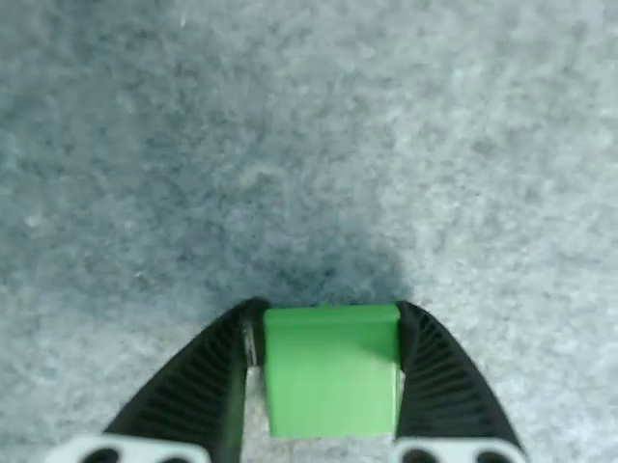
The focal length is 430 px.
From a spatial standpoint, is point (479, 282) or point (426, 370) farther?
point (479, 282)

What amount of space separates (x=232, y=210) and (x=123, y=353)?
49 millimetres

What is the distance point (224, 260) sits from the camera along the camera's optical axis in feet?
0.368

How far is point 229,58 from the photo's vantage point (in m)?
0.102

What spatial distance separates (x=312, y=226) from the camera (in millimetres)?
111

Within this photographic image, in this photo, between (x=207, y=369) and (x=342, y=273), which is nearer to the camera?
(x=207, y=369)

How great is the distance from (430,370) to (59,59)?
10.9cm

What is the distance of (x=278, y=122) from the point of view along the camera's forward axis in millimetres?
105

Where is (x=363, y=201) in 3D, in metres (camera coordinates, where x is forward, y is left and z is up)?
(0.110, -0.011, 0.008)

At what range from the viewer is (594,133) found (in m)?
0.109

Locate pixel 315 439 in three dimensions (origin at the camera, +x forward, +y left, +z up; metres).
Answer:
(0.126, 0.001, -0.060)

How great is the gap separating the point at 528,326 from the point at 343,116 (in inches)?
3.00

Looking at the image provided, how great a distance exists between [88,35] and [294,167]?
5.5 centimetres

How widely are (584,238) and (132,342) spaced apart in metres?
0.123

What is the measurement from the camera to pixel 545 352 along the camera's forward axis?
0.122 metres

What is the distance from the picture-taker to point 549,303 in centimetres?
11.9

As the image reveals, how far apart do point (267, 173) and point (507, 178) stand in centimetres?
6.0

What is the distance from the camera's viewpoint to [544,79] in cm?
10.5

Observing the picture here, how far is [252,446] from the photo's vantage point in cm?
12.5

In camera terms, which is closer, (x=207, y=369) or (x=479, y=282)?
(x=207, y=369)

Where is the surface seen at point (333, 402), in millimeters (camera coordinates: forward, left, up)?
(110, -4, -43)
